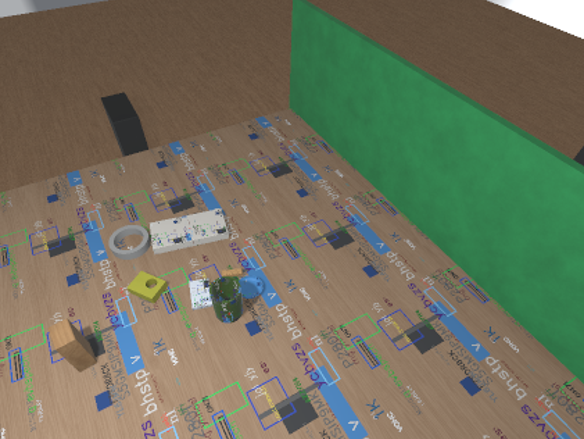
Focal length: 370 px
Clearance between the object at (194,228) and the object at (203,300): 117 mm
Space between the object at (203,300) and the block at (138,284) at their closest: 52 mm
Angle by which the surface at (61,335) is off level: 1°
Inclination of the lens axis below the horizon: 46°
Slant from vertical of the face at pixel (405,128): 0°
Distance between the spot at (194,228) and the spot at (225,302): 301 mm
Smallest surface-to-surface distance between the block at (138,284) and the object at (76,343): 142 mm
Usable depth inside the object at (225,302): 90 mm
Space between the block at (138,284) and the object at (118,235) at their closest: 65 mm
